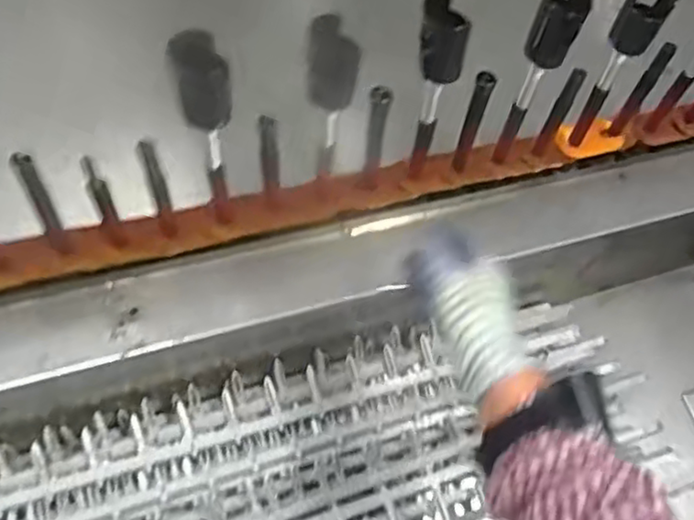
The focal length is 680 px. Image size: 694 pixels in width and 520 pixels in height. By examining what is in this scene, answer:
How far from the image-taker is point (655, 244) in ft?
2.822

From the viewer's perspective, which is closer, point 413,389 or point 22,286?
point 22,286

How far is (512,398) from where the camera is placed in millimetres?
444

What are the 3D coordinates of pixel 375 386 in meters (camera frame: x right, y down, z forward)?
(0.034, 0.147, 0.781)

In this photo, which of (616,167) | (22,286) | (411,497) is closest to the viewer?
(22,286)

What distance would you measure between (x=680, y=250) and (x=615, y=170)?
192mm

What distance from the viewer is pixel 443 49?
1.909ft

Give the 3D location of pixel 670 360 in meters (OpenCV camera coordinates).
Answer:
(0.430, 0.134, 0.857)

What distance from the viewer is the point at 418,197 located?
754 mm

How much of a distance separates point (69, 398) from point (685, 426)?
730 millimetres

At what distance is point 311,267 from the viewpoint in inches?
29.93

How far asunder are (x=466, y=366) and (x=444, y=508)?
1.014 ft

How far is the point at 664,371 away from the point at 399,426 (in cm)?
37.1

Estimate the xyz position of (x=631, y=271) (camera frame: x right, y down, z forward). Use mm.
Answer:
(388, 15, 896)

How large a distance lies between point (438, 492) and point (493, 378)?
0.317m

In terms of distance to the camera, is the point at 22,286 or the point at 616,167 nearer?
the point at 22,286

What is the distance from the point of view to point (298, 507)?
0.715 metres

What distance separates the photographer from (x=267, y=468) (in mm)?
721

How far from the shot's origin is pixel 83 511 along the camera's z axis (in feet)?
2.314

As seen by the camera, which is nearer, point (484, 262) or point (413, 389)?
point (484, 262)

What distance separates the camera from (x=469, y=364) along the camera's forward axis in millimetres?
471

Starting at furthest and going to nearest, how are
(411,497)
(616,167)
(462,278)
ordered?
1. (616,167)
2. (411,497)
3. (462,278)

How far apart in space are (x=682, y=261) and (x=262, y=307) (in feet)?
1.953
